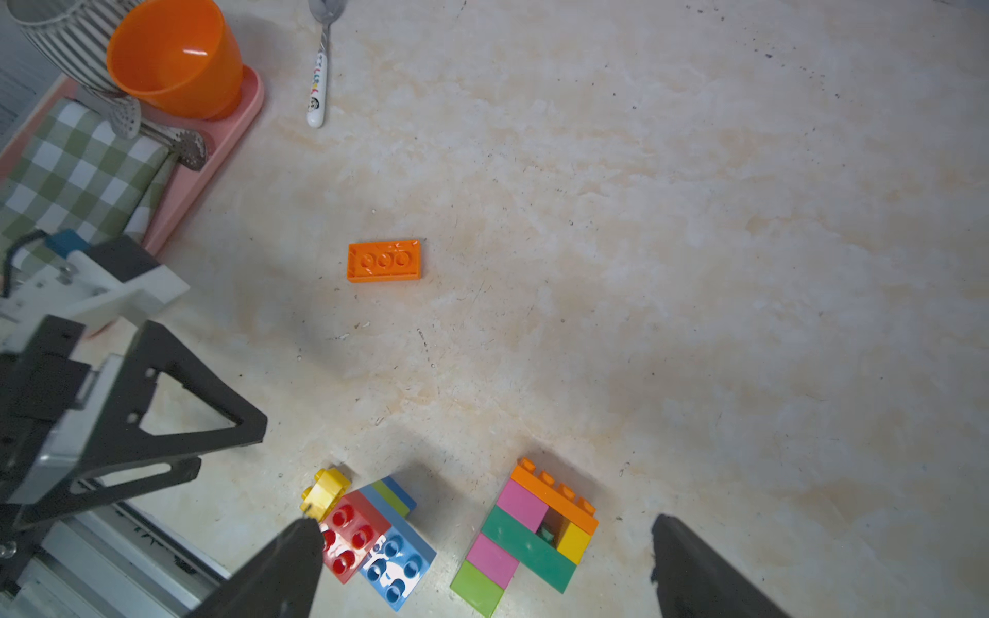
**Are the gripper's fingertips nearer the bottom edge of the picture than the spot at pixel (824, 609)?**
No.

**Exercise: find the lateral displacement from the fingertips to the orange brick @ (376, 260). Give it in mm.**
100 millimetres to the left, more or less.

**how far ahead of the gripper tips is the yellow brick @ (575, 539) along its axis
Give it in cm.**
8.1 centimetres from the fingertips.

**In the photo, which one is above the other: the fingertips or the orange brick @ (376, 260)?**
The orange brick @ (376, 260) appears above the fingertips in the photo.

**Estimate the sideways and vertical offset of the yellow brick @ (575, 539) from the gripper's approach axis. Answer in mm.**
It's 55 millimetres to the right and 125 millimetres down.

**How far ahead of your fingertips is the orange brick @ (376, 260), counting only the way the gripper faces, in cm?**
23.0 centimetres ahead.

